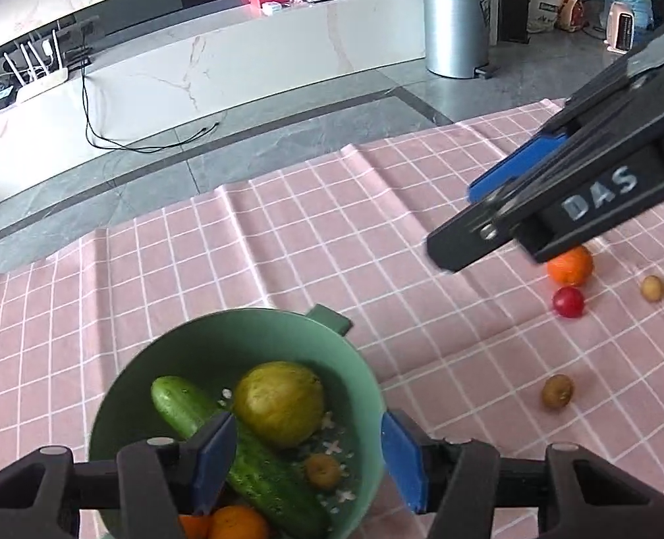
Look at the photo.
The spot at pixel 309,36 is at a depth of 161.0cm.
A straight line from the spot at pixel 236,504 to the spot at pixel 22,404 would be 25.9cm long.
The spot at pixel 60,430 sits 37.9cm from the camera.
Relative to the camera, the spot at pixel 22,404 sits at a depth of 40.2cm.
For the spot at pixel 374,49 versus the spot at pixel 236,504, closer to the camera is the spot at pixel 236,504.
